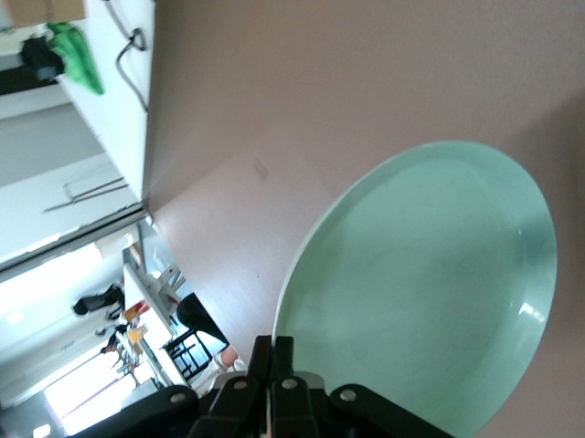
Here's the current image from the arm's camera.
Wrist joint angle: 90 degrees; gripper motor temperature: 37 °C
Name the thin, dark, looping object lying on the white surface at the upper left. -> A black cable.
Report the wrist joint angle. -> 90 degrees.
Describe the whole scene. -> A pale green plate sits on a plain, light brownish surface, with the black gripper at the bottom edge of the view. The image is turned sideways, and a bright room with a seating area and a window can be seen in the background. A white surface with a black cable and a bright green cloth-like item is at the upper left.
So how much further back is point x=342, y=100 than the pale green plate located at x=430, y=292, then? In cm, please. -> roughly 13.0 cm
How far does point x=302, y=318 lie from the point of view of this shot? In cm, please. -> roughly 17.2 cm
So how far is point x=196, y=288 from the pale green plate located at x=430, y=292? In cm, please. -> roughly 90.7 cm
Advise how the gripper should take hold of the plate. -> Grip it gently by the rim.
